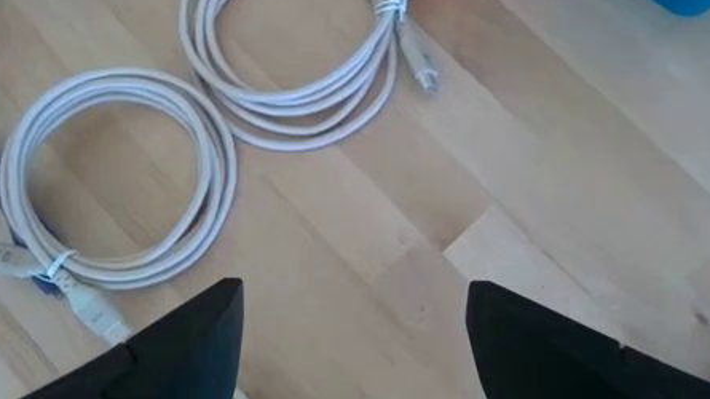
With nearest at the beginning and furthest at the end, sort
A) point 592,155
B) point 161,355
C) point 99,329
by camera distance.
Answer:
point 161,355
point 99,329
point 592,155

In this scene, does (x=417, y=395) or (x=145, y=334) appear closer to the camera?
(x=145, y=334)

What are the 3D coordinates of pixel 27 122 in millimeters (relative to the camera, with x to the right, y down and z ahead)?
(-202, -48, 303)

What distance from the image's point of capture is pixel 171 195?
33.5cm

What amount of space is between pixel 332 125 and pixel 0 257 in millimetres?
225

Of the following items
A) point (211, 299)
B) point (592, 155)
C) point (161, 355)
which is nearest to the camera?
point (161, 355)

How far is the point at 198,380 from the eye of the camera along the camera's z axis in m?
0.073

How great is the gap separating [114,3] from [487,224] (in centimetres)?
29.5

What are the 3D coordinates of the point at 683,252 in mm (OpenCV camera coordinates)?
(196, 32, 324)

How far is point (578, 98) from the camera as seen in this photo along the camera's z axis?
33.7 centimetres

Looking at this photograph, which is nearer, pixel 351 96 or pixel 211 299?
pixel 211 299

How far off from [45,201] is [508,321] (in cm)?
34.2

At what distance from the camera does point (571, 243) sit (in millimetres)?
326

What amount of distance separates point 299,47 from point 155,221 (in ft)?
0.492

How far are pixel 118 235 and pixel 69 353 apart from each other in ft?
0.275

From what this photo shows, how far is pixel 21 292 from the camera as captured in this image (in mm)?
328

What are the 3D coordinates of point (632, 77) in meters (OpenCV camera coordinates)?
(0.172, -0.076, 0.338)

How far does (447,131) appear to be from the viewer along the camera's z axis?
336 mm

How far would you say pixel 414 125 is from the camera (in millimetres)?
337

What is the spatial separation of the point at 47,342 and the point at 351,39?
0.285 m

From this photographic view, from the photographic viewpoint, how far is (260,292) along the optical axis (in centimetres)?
32.6

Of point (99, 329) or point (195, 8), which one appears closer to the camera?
point (99, 329)

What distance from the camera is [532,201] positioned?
1.082ft
